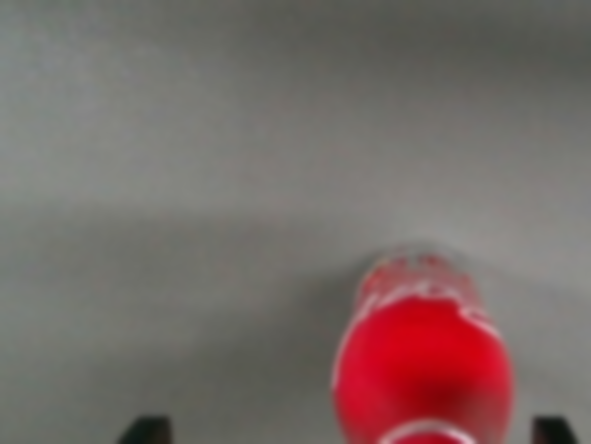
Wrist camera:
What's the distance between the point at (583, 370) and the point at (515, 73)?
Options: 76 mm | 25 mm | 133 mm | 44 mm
133 mm
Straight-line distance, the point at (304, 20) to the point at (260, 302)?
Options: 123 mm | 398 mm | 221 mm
123 mm
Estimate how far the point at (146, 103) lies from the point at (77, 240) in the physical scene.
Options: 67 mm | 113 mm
67 mm
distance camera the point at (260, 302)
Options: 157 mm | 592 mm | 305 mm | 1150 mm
305 mm
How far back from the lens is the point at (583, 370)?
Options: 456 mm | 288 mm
288 mm
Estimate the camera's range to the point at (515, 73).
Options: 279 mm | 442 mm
279 mm
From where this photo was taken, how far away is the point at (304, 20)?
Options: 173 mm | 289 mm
289 mm
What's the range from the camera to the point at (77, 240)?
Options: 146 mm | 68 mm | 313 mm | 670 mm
313 mm
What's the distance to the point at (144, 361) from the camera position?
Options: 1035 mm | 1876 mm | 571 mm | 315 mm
315 mm
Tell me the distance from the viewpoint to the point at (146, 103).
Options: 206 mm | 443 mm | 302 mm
302 mm
